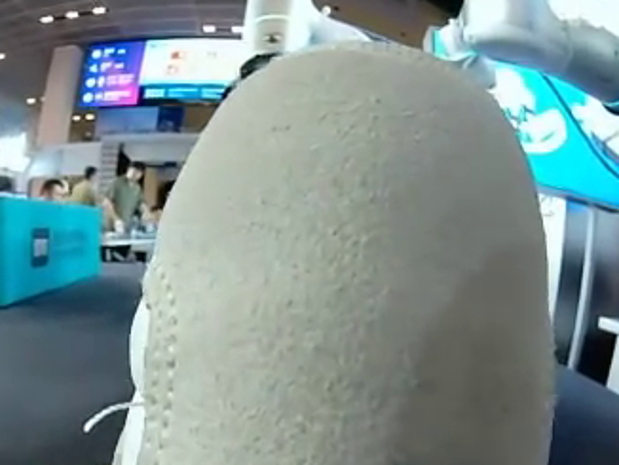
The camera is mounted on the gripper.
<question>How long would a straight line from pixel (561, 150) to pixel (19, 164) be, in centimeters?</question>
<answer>681 cm</answer>
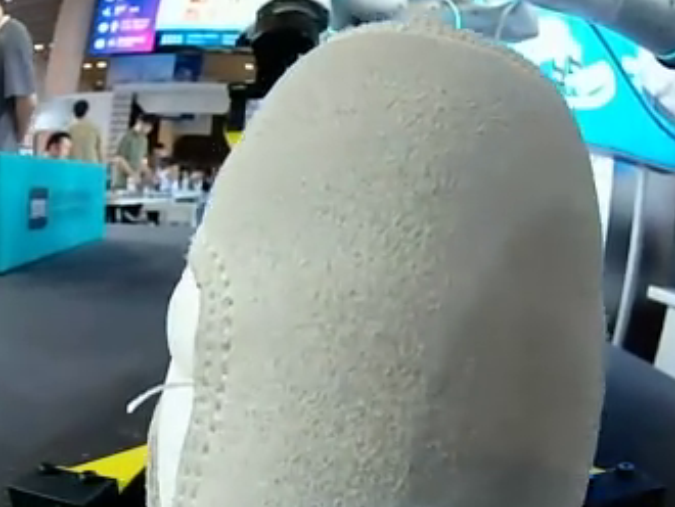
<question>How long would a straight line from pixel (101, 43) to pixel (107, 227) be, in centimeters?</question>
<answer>637 cm</answer>
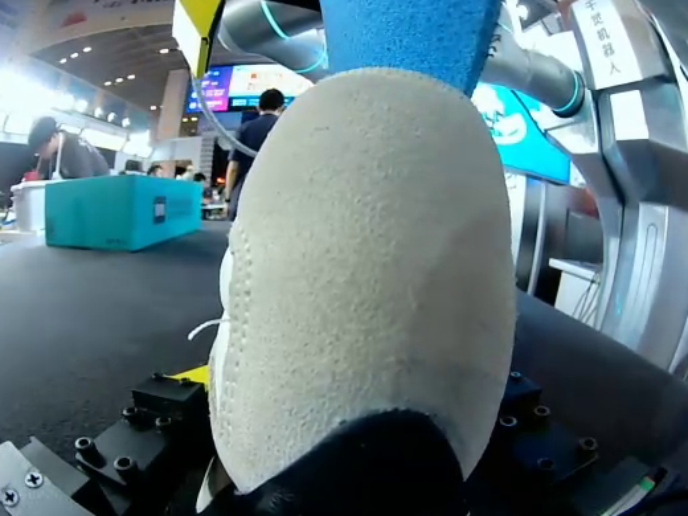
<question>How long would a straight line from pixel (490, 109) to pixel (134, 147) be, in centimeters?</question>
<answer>656 cm</answer>
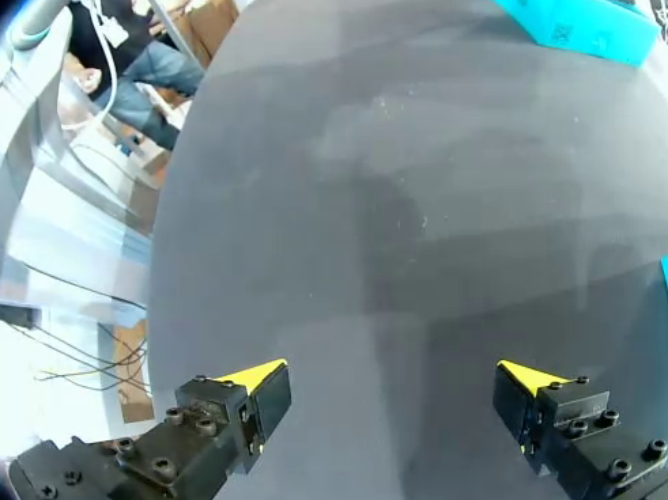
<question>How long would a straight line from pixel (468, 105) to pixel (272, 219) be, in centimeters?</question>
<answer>27 cm</answer>
